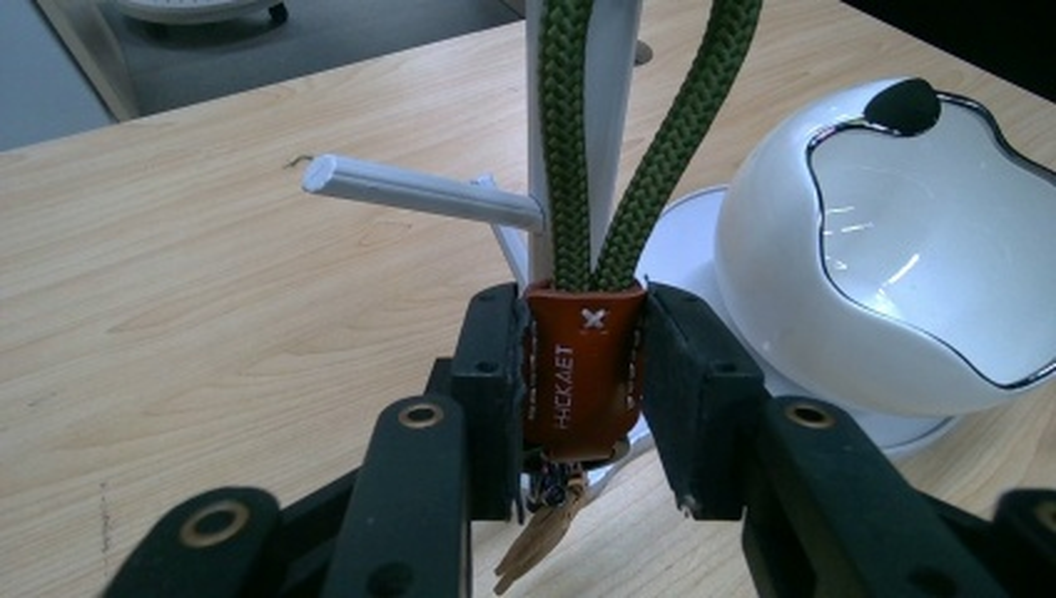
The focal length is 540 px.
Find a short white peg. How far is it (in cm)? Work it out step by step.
Position in the image: (424, 193)
Endpoints: (306, 171), (542, 211)
Apparent size = sqrt((542 - 306)^2 + (211 - 171)^2) = 239 px
Real size: about 4.0 cm
Distance from the camera = focal length * real size / apparent size = 540 * 4.0 / 239 = 9.0 cm
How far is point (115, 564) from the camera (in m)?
0.200
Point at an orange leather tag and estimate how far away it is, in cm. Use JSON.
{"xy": [581, 367], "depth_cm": 9.5}
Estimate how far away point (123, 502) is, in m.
0.213
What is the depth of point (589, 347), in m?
0.095
